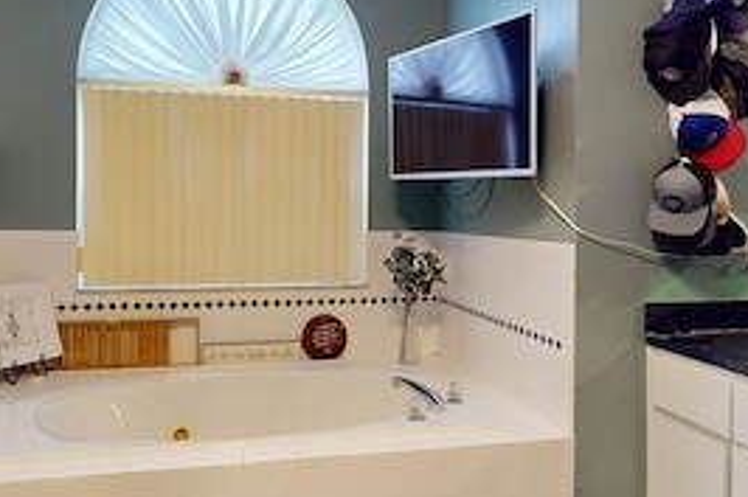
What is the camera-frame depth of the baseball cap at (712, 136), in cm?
208.0
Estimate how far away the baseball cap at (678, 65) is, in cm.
205.7
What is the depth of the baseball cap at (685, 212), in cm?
203.7
